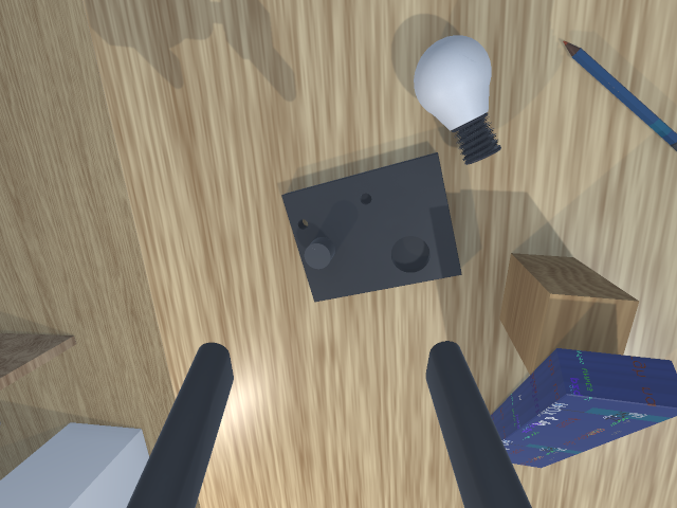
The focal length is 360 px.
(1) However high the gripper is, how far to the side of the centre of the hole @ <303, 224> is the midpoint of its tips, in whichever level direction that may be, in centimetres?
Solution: 5.9 cm
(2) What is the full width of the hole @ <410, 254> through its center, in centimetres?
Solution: 3.1 cm
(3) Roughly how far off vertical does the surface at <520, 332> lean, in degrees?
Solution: 0°
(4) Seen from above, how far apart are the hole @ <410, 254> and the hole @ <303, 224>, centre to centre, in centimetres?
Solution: 9.1 cm
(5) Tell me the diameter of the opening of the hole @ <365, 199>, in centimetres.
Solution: 0.9 cm
